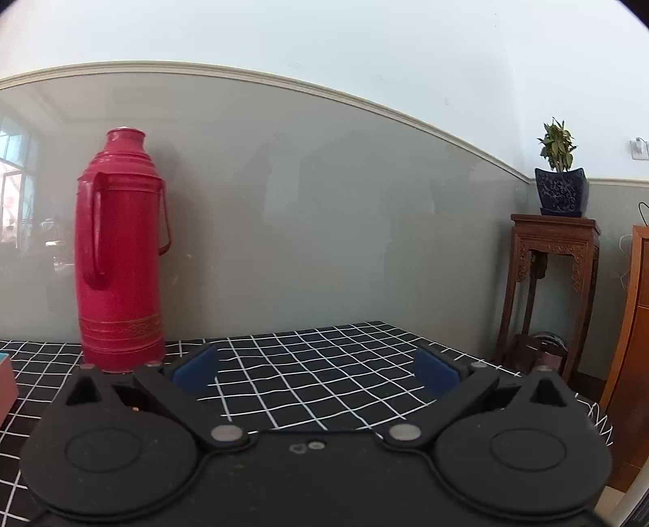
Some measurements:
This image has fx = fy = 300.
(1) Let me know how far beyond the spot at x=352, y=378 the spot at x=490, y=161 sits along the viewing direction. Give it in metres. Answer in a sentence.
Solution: The depth gap between the spot at x=352, y=378 and the farther spot at x=490, y=161 is 0.496 m.
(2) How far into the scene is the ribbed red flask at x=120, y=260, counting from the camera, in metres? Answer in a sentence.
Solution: Judging by eye, the ribbed red flask at x=120, y=260 is 0.340 m from the camera.
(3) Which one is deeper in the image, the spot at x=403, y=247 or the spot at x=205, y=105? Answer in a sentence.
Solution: Comparing the spot at x=205, y=105 with the spot at x=403, y=247, the object at greater depth is the spot at x=403, y=247.
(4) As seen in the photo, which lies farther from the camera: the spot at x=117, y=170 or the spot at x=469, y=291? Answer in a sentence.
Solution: Ranking the spot at x=117, y=170 and the spot at x=469, y=291 by depth, the farther comes out as the spot at x=469, y=291.
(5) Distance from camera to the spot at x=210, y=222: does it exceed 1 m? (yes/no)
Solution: no
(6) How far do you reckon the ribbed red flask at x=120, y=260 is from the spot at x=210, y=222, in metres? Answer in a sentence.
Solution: From the ribbed red flask at x=120, y=260 to the spot at x=210, y=222 it is 0.213 m.
